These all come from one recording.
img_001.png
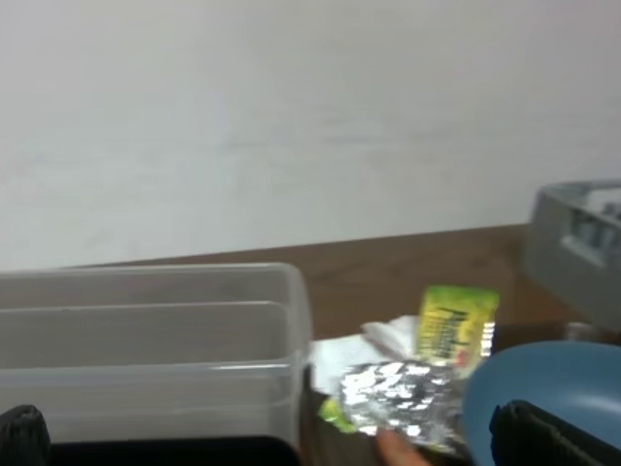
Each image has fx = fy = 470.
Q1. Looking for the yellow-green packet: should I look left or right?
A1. right

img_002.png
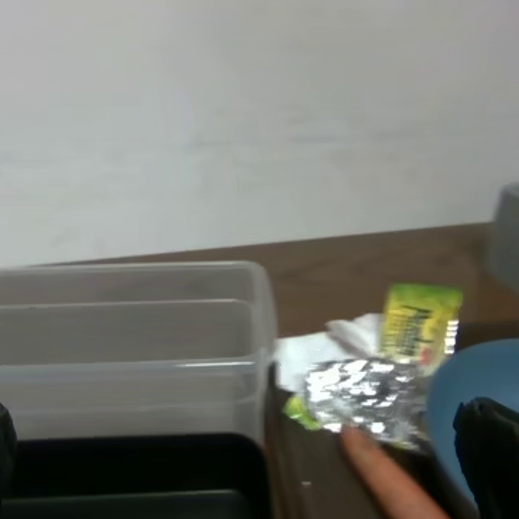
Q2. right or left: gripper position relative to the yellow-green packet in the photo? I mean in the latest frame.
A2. left

